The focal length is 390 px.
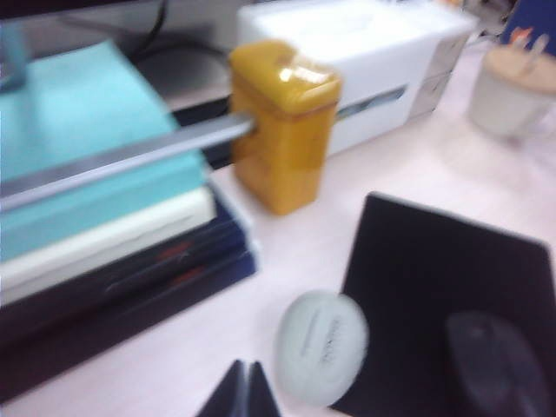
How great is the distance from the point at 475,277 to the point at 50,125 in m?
0.363

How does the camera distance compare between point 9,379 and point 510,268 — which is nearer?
point 9,379

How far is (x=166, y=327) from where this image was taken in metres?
0.294

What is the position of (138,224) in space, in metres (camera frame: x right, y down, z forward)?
(-0.100, 0.010, 0.268)

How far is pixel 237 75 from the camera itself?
318 mm

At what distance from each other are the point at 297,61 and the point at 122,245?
192 millimetres

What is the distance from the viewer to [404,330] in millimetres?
310

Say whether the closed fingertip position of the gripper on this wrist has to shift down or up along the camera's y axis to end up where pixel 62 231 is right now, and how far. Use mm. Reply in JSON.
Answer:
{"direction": "up", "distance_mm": 24}

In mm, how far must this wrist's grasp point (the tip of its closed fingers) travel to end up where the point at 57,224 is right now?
198

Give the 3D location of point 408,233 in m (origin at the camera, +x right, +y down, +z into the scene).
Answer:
(0.119, 0.023, 0.380)

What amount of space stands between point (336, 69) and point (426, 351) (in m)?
0.245

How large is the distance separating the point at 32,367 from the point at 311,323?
0.176 m

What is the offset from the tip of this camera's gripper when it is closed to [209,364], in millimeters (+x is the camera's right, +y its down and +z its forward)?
(-44, 71, 184)

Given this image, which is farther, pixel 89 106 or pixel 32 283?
pixel 89 106

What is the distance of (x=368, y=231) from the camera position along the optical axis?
37.7 centimetres

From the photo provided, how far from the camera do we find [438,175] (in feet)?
1.458

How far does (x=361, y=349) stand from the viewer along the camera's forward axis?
0.256 meters

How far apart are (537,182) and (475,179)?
2.92 inches

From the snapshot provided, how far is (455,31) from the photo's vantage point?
42.8 cm

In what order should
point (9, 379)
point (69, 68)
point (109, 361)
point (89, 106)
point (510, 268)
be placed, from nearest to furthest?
point (9, 379) < point (109, 361) < point (89, 106) < point (69, 68) < point (510, 268)

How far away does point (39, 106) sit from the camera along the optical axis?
294mm

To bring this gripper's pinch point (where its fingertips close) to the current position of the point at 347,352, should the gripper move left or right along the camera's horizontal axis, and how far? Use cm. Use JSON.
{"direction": "right", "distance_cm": 4.8}

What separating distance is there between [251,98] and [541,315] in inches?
11.85

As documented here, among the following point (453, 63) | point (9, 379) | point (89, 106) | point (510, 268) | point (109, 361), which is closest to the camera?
point (9, 379)

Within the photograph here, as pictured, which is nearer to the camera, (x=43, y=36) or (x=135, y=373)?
(x=135, y=373)

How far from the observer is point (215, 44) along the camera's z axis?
0.481m

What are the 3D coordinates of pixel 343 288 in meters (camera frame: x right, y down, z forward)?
(0.049, 0.066, 0.330)
